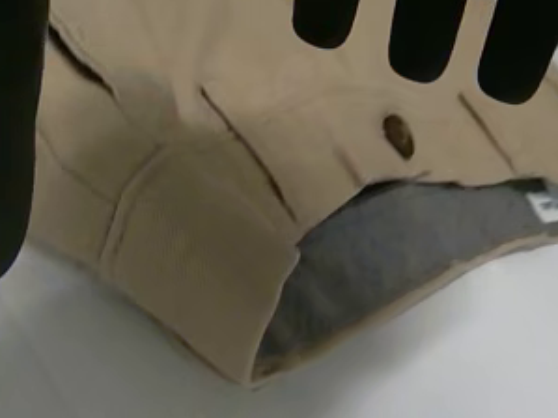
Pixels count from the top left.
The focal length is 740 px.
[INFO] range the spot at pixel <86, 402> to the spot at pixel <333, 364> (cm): 7.7
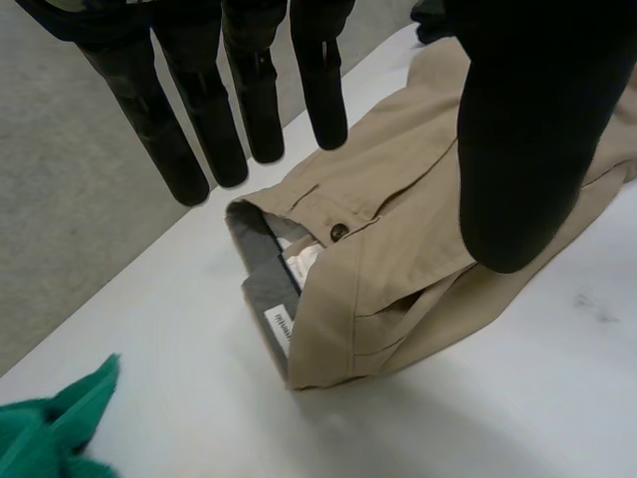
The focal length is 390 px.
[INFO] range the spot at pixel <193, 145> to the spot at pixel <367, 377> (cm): 60.7
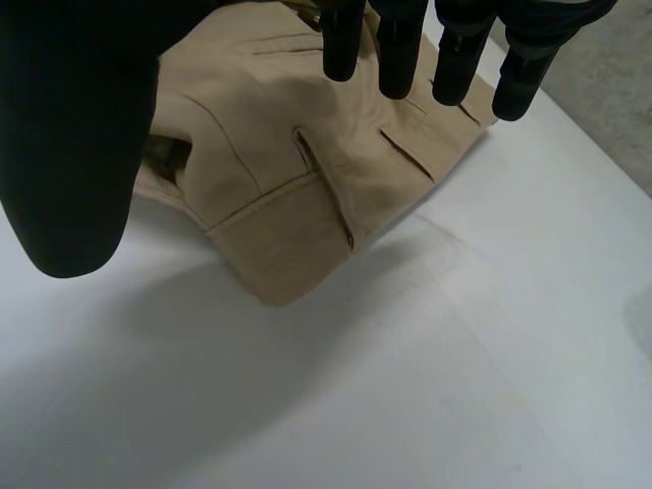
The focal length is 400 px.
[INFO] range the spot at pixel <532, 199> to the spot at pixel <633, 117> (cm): 36.2
